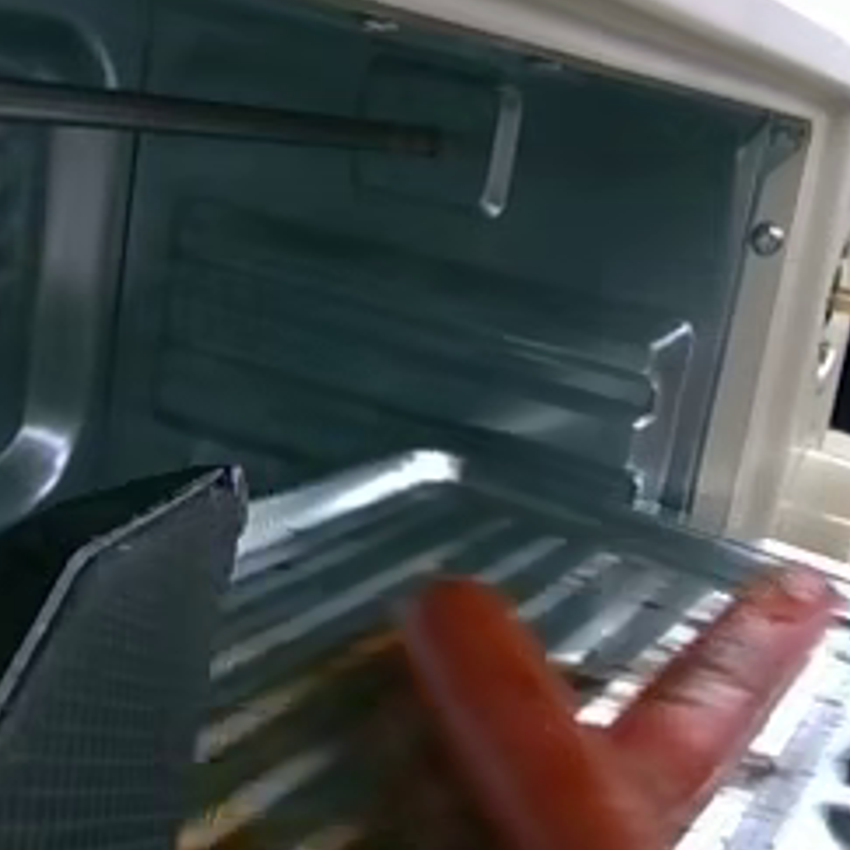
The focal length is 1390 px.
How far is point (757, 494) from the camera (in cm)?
38.3
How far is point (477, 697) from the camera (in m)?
0.227
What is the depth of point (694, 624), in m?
0.329
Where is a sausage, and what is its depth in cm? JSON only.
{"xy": [683, 732], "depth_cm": 24.0}
